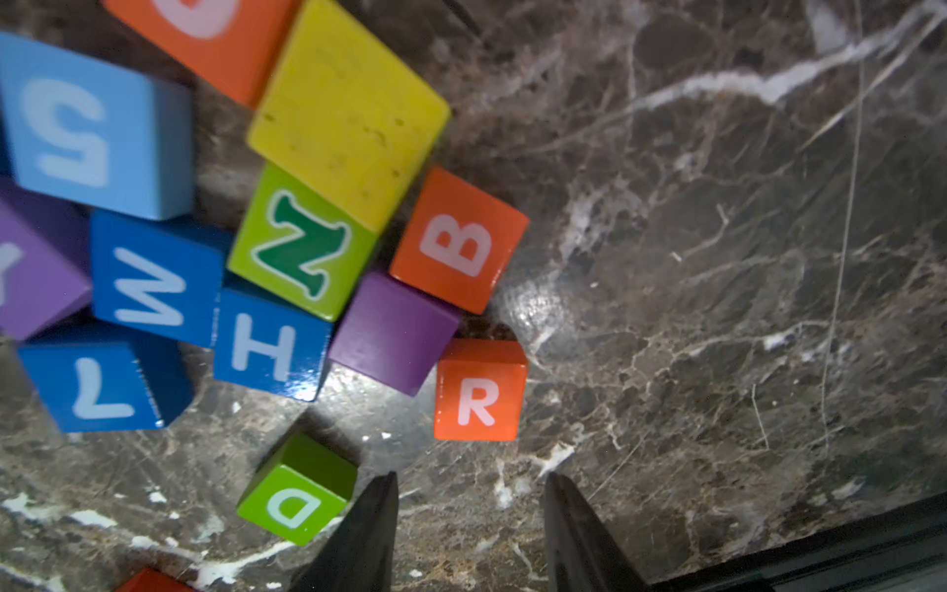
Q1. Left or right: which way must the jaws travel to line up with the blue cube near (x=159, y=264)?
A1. Left

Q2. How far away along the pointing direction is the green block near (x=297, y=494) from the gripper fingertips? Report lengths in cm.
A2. 1.5 cm

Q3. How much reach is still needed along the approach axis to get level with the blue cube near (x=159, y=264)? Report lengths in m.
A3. 0.019 m

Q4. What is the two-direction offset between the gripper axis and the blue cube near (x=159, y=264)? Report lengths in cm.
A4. Left by 8.2 cm and up by 5.8 cm

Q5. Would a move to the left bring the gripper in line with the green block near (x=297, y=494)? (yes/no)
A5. Yes

